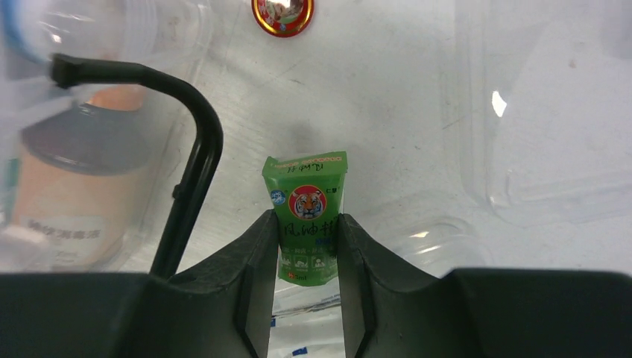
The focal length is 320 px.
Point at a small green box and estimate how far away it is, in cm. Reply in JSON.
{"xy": [303, 179], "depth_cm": 12.9}
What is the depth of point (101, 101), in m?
0.117
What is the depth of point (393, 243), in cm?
18.9
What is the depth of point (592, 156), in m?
0.168
